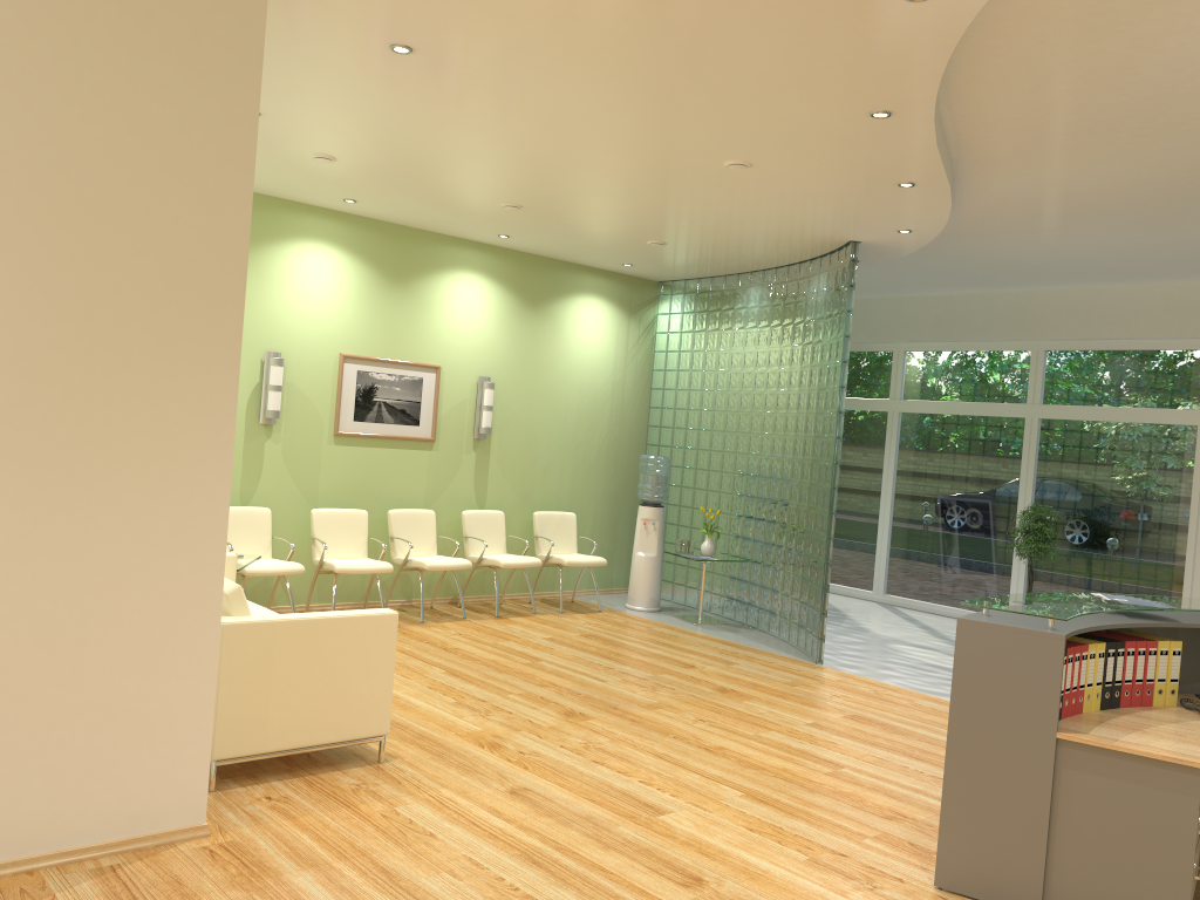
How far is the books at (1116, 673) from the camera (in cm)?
448.7
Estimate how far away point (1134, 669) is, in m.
4.515
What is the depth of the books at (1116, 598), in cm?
465.0
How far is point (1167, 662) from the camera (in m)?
4.552
